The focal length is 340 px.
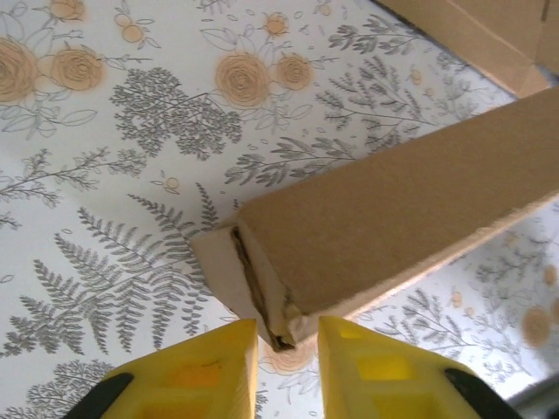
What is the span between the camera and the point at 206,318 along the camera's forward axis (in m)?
0.226

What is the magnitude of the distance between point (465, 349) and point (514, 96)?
0.845 ft

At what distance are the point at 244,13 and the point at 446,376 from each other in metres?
0.267

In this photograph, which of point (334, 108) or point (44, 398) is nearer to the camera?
point (44, 398)

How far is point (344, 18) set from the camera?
11.13 inches

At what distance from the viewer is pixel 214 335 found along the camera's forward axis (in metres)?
0.081

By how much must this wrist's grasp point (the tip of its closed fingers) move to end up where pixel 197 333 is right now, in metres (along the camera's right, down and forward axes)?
(-0.058, 0.047, 0.130)

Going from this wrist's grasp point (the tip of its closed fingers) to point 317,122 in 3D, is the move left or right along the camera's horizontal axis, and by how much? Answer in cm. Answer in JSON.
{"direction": "right", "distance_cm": 2.6}

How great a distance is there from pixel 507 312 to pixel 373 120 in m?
0.226

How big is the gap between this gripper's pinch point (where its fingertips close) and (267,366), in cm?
16.3

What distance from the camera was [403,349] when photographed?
7.2 cm

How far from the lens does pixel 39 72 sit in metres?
0.203

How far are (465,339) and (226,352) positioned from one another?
0.300 meters

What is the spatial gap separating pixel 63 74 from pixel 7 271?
12.1 centimetres

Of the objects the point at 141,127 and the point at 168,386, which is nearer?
the point at 168,386

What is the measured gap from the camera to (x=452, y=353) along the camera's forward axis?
0.969ft

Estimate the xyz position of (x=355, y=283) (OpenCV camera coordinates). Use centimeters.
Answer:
(2.5, 2.5, 11.5)

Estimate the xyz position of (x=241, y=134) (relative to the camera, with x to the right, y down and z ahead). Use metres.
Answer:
(-0.029, -0.054, 0.244)

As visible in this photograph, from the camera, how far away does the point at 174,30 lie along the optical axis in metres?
0.233

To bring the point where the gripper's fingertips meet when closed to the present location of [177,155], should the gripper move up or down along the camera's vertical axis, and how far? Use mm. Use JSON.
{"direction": "up", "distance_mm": 71}

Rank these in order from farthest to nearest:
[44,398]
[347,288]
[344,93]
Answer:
[344,93] > [44,398] > [347,288]

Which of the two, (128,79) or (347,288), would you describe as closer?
(347,288)

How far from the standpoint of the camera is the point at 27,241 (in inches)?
7.67

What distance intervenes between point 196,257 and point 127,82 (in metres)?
0.122

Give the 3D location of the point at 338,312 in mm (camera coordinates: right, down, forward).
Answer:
(18, 33, 111)

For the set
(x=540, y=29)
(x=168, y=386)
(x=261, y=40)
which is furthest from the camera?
(x=540, y=29)

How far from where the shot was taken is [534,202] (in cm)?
14.7
